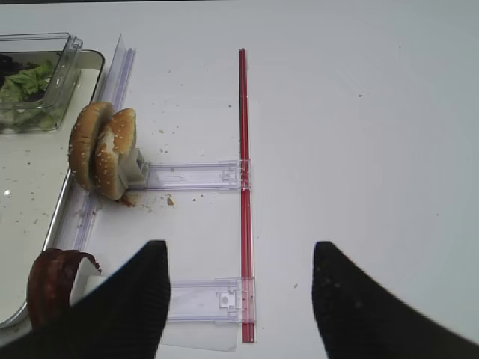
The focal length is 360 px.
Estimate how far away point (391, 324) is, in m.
0.072
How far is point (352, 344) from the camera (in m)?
0.083
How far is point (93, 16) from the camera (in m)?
0.593
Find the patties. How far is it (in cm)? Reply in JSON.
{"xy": [52, 287], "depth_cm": 27.4}
